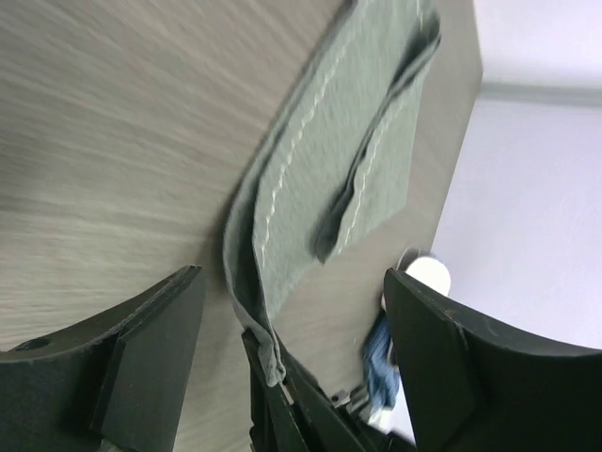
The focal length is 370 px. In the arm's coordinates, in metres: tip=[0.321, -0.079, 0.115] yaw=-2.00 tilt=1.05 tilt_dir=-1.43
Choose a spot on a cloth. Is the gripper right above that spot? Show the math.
Cloth: at (326, 176)
Where the gripper would land: (138, 219)
Offset right in the picture ~ 0.199 m
Offset up in the picture ~ -0.018 m (measured in the arm's xy plane; from this camera angle, the point appears above the landing spot)
Picture right, in the arm's axes = (cos(yaw), sin(yaw)) = (cos(-2.00), sin(-2.00)) = (-0.416, -0.909)
Picture up, in the arm's axes = (-sin(yaw), cos(yaw)) = (0.909, -0.416)
Move = offset right * picture right + offset up * picture up = 0.199 * (-0.416, -0.909) + (-0.018) * (0.909, -0.416) = (-0.099, -0.173) m
Target = tip + move = (0.321, -0.079) + (-0.099, -0.173) = (0.222, -0.252) m
Distance to move = sqrt((-0.099)**2 + (-0.173)**2) = 0.199 m
Lined up (within 0.02 m)? 0.199 >= 0.02, so no
